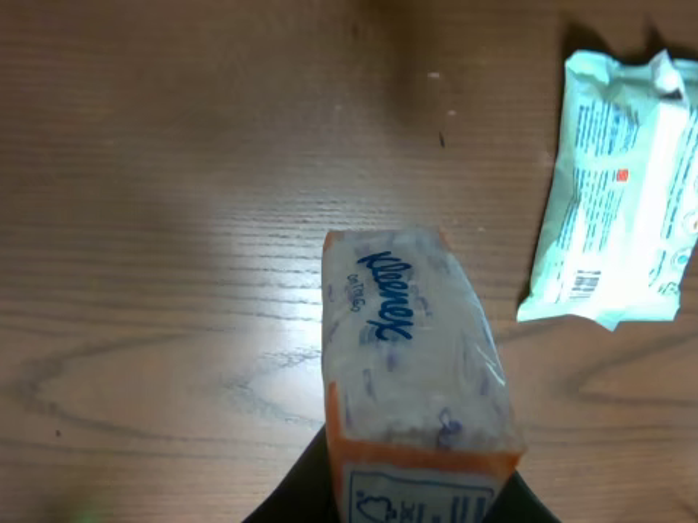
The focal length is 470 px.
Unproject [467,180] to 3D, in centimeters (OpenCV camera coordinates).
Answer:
(5.7, -3.8, 22.1)

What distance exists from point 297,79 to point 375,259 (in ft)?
0.475

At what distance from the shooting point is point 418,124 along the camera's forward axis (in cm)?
21.1

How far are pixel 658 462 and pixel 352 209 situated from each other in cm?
27.1

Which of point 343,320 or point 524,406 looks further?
point 524,406

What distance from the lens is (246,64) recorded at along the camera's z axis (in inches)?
7.98

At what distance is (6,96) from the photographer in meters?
0.210

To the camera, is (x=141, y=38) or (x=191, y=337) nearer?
(x=141, y=38)

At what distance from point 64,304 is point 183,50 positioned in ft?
0.461

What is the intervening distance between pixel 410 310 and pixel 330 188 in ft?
0.514

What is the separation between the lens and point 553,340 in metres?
0.258

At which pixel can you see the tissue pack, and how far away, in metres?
(413, 342), 0.069 metres

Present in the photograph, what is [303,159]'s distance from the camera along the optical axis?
218mm

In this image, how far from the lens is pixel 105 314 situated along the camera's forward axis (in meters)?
0.253

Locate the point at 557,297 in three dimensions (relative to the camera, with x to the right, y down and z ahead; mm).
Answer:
(105, 18, 228)

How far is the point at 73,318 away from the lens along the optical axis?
0.254 m

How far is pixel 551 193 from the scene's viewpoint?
8.54 inches

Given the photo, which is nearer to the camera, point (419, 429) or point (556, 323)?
point (419, 429)
